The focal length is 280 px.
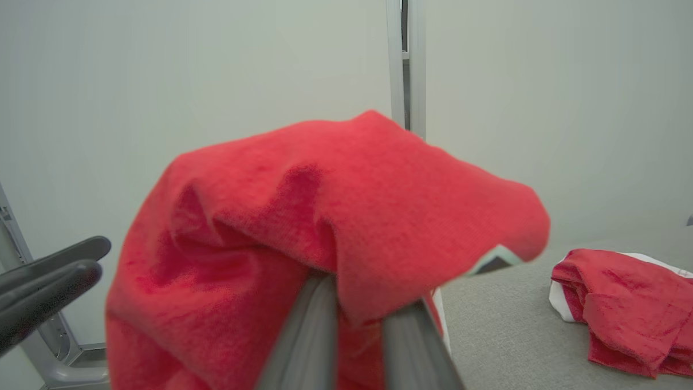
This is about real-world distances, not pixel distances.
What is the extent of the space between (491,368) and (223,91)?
2.277 ft

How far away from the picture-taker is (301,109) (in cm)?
65.7

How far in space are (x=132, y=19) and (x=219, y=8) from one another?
0.587 ft

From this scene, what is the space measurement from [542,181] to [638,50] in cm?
39.4

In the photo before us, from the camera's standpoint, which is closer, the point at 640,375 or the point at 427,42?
the point at 640,375

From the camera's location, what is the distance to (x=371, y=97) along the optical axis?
662 mm

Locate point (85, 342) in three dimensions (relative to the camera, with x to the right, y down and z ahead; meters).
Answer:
(-0.796, 0.446, 0.787)

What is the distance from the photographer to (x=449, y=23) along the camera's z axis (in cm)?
62.3

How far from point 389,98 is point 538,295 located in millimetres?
494

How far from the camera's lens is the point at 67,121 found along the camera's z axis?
62.1cm

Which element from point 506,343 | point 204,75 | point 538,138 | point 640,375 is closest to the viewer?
point 640,375

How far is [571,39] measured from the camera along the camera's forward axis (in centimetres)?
65.4

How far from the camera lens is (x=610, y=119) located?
0.720 m

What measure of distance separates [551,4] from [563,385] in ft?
2.515

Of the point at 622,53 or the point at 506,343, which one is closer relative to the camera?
the point at 506,343

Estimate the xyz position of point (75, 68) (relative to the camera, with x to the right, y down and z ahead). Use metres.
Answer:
(-0.574, -0.270, 0.590)

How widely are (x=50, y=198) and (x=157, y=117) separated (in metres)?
0.364

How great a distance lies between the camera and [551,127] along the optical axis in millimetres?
712

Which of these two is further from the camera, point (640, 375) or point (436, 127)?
point (436, 127)

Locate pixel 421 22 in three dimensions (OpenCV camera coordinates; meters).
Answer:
(0.160, -0.370, 0.618)

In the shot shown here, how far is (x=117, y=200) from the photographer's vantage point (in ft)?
2.245

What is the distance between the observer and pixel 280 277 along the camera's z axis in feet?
0.273

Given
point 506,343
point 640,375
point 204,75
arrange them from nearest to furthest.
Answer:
point 640,375 < point 506,343 < point 204,75
